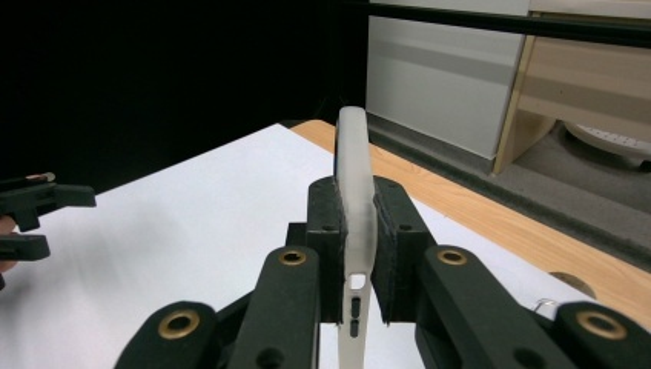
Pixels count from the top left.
In this image, the depth of point <594, 263> is roughly 38 centimetres.
In this photo, of point <415, 34> and point <151, 226>, the more distant one is point <415, 34>.
Point <72, 196> sits 37 centimetres from the camera.
